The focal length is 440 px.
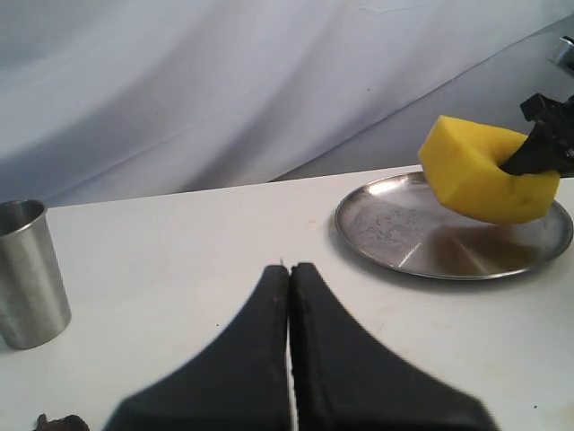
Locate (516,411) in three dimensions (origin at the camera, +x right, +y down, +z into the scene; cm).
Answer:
(15.8, 14.8, 30.6)

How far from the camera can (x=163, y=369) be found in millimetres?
373

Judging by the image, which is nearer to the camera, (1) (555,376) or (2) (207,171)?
(1) (555,376)

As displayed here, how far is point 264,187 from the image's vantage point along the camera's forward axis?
0.68 metres

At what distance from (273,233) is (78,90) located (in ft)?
1.38

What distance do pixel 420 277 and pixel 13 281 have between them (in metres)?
0.37

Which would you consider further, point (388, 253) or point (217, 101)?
point (217, 101)

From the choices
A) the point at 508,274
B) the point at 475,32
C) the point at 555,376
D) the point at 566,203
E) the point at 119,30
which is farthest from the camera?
the point at 475,32

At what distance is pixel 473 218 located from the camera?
47.8 centimetres

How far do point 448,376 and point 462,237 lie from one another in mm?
194

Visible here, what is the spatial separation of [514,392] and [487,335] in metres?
0.06

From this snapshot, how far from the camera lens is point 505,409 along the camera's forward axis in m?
0.31

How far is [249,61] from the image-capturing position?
785 millimetres

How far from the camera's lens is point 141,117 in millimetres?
770

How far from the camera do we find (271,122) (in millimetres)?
844

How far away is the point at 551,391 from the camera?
316 millimetres

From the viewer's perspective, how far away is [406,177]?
0.62 m

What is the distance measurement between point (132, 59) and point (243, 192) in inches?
11.41

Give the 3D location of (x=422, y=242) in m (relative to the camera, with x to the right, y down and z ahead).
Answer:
(0.151, 0.052, 0.486)

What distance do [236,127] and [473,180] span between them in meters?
0.49

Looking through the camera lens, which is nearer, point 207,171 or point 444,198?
point 444,198

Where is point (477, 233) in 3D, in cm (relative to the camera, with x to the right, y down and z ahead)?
(21.5, 4.2, 49.7)

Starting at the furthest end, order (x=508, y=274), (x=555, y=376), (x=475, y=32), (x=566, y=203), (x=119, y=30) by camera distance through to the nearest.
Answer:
1. (x=475, y=32)
2. (x=119, y=30)
3. (x=566, y=203)
4. (x=508, y=274)
5. (x=555, y=376)
